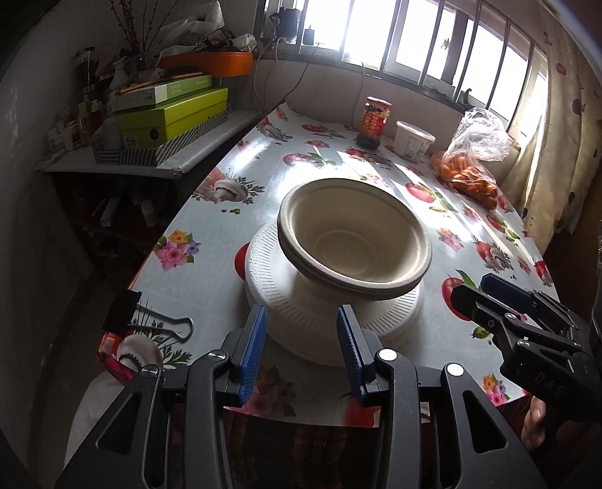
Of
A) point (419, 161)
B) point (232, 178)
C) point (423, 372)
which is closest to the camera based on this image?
point (423, 372)

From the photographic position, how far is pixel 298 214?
0.655 ft

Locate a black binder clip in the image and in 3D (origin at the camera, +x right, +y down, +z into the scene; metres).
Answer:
(123, 312), at (-0.169, 0.058, 0.170)

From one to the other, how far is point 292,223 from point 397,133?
543 mm

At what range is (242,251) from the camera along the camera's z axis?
24.6 cm

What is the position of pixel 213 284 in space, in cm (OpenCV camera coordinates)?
(-8.4, 3.1, 21.2)

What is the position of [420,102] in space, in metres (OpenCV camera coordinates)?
(0.407, -0.501, 0.576)

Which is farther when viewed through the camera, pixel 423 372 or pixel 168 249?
pixel 168 249

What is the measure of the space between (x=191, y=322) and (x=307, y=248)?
12.3 centimetres

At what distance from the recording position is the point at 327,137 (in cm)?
54.8

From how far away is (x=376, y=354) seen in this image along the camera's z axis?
0.255 ft

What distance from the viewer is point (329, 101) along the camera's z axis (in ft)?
2.082

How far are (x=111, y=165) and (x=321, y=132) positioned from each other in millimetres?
538

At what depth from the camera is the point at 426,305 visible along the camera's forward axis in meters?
0.228

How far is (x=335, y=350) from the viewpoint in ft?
0.527

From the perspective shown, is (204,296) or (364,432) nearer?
(364,432)

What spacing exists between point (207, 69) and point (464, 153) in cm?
72.0

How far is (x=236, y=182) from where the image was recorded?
333mm
